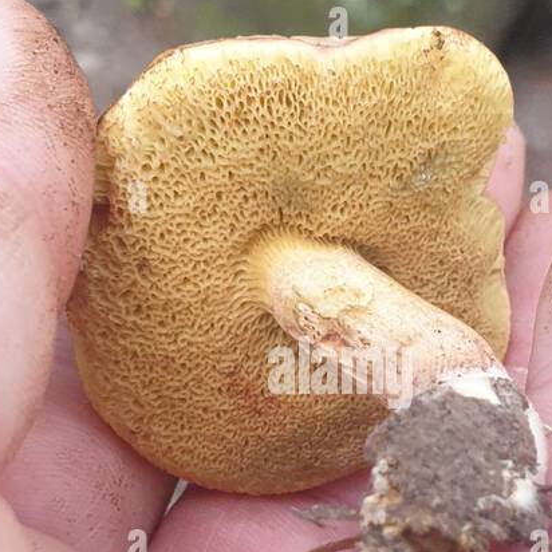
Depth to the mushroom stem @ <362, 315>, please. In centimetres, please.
15.0 centimeters
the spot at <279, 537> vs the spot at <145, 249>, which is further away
The spot at <279, 537>
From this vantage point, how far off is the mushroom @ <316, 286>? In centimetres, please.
14.8 centimeters
